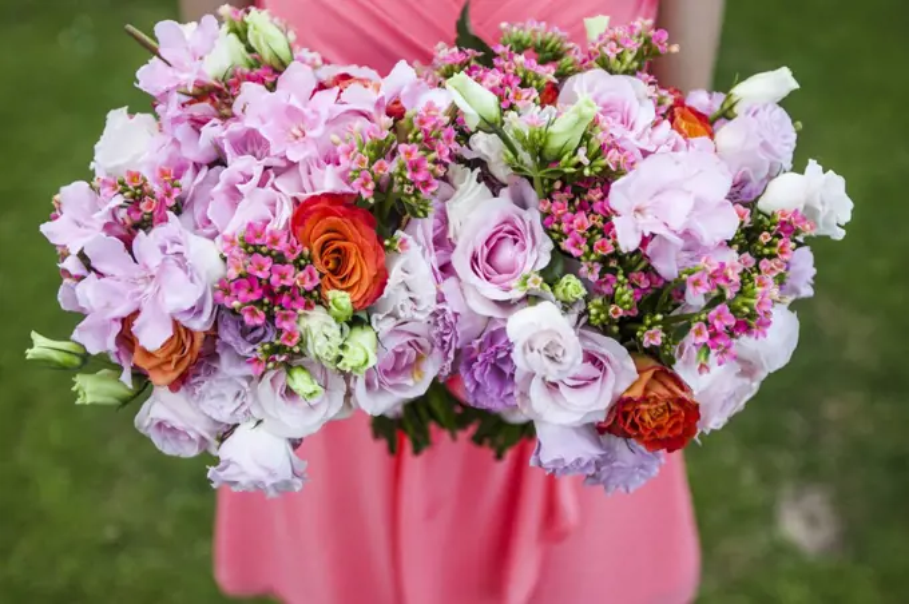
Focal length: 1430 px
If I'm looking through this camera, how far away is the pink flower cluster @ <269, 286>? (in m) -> roughly 0.810 m
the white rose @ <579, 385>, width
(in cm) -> roughly 7.1 cm
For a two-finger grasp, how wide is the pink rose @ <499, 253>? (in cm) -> roughly 6.4 cm
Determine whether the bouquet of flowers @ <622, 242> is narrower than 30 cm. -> yes
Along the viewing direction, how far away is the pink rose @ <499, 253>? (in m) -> roughly 0.837 m
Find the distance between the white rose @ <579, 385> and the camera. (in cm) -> roughly 84.4 cm
